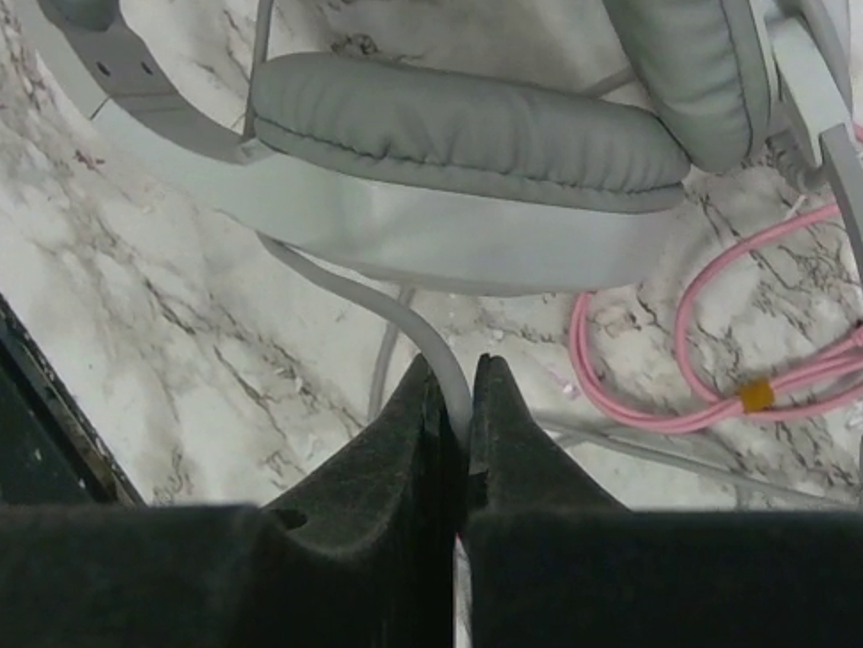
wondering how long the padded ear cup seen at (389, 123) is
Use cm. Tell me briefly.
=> 10.4 centimeters or so.
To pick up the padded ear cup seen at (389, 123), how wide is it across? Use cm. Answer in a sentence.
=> I'd say 2.5 centimeters.
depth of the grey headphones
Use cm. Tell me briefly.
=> About 16.4 centimeters.
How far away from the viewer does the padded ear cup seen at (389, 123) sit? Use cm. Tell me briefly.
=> Depth: 16.3 centimeters.
